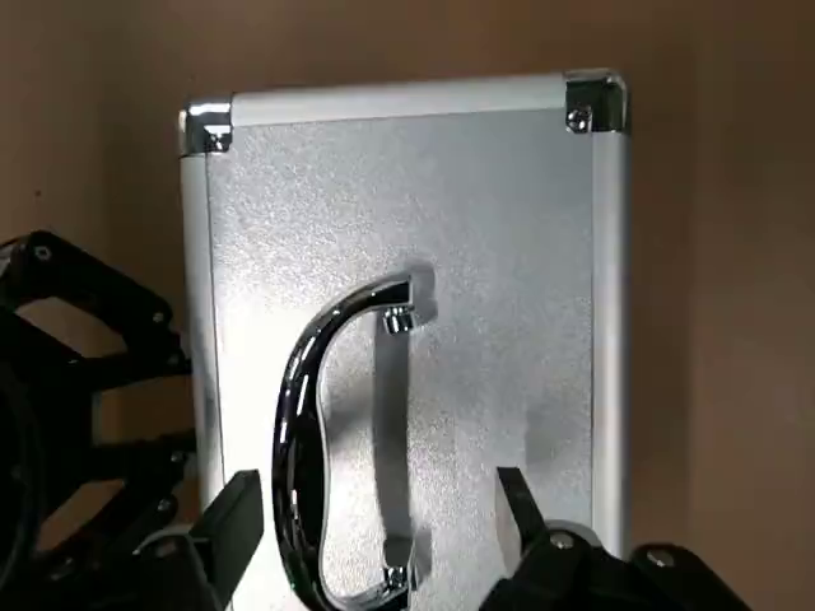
**Do I correct left or right to get aligned with the chrome handle at (303, 432)?**
left

**Range to the chrome handle at (303, 432), in m? Roughly is fine. Number only.**
0.15

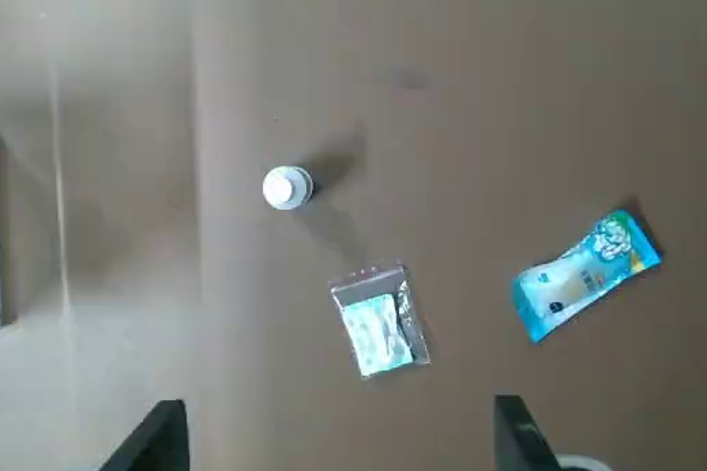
**Do I correct left or right to get aligned with the little white bottle?**
left

**Range to the little white bottle, in m? Roughly is fine. Number only.**
0.52

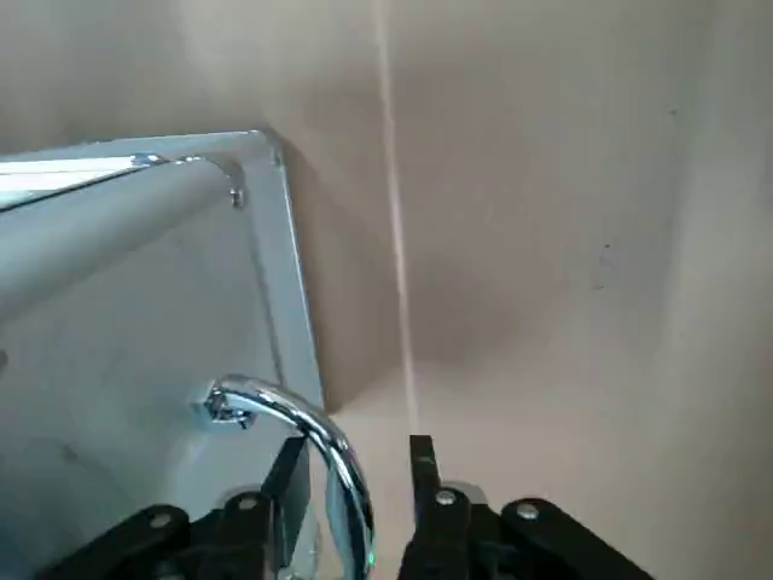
**Do I correct left or right to get aligned with the chrome handle at (324, 439)?**
left

**Range to the chrome handle at (324, 439), in m? Roughly is fine. Number only.**
0.15

